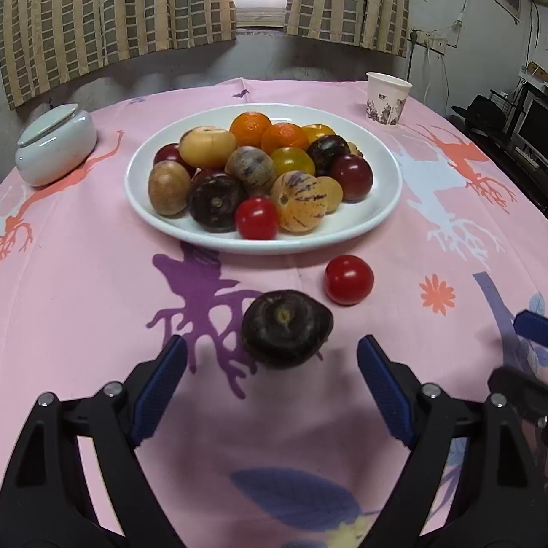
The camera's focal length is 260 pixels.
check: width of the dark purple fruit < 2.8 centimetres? no
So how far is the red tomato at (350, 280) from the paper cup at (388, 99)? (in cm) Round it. around 32 centimetres
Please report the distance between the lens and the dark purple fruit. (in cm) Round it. around 13 centimetres
